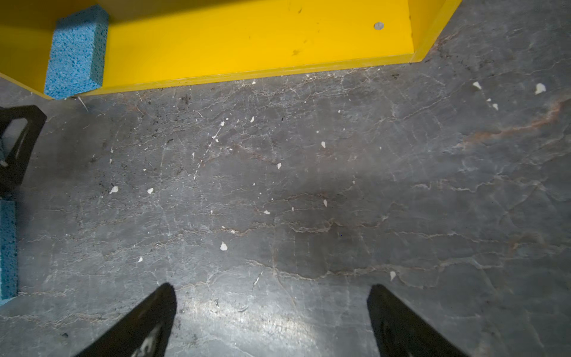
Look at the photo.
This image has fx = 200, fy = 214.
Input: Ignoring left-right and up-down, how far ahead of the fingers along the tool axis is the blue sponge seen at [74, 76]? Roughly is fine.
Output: 22 centimeters.
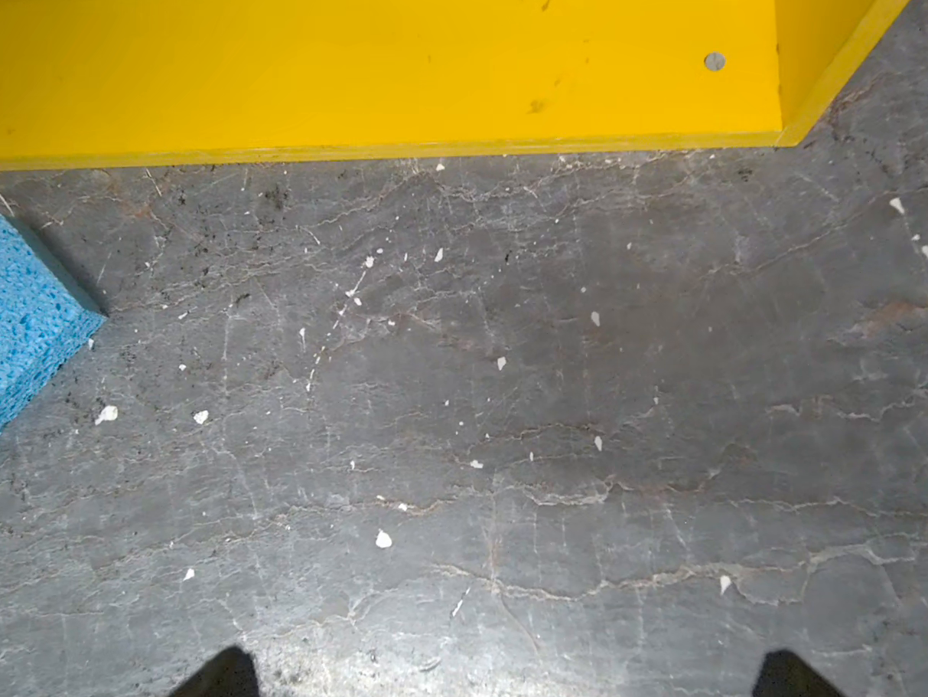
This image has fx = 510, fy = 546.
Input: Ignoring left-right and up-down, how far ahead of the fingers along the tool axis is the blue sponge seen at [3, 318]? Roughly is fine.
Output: 18 centimeters.
